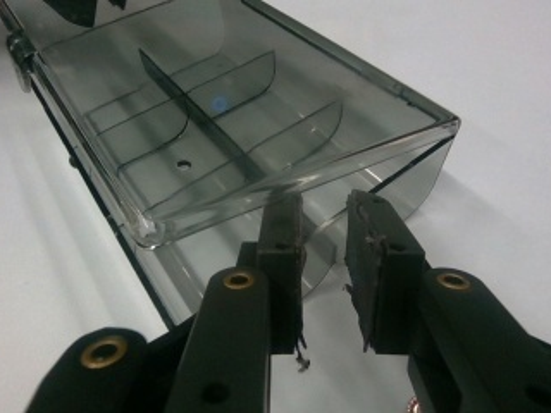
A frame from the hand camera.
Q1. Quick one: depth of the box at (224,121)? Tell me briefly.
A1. Around 218 millimeters.

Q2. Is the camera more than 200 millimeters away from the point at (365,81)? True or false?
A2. false

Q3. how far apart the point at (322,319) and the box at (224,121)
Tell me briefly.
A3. roughly 128 millimeters

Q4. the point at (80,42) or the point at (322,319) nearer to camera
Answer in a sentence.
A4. That's the point at (322,319).

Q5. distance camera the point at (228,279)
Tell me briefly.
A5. 75 millimeters.

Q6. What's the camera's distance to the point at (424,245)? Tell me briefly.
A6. Around 161 millimeters.

